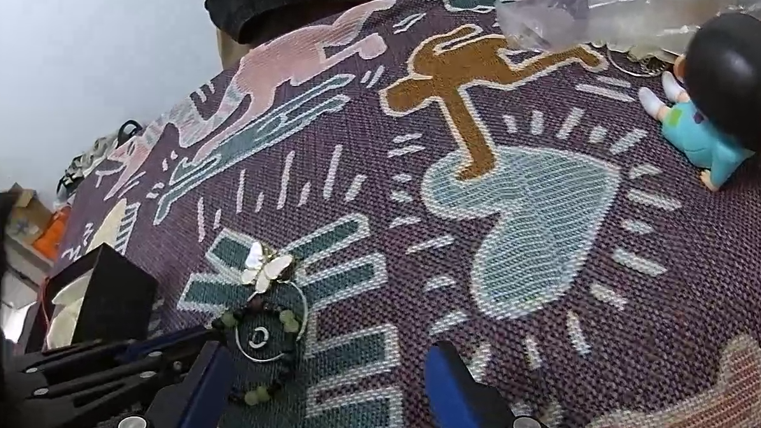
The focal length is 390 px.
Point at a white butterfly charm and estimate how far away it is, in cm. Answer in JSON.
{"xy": [266, 266], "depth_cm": 24.0}
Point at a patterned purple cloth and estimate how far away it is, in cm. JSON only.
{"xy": [468, 192], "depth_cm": 20.4}
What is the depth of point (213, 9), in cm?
56.3
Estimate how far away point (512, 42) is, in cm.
25.7
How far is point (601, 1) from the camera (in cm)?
14.1
